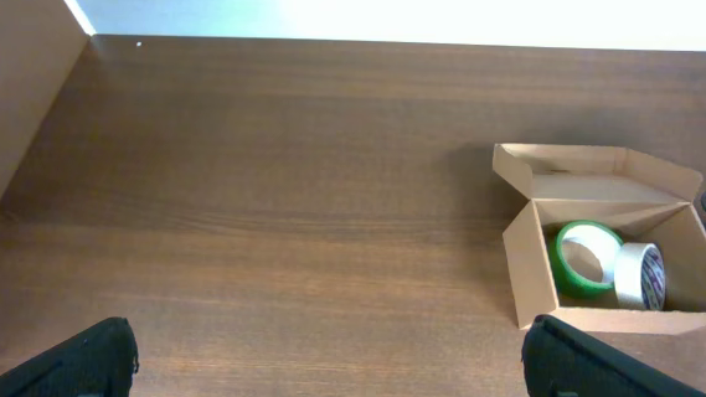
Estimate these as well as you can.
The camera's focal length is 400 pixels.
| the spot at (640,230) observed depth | 54.7 cm |
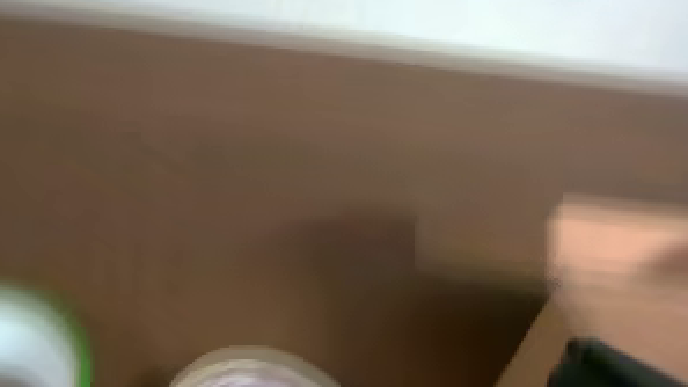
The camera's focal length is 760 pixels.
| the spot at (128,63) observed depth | 55.3 cm |
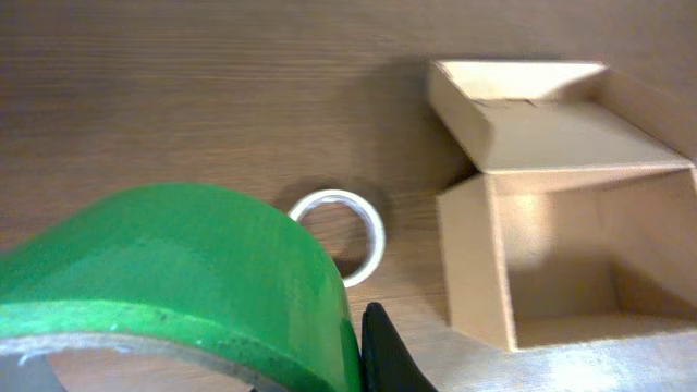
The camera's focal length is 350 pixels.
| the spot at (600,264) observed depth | 37.8 cm |
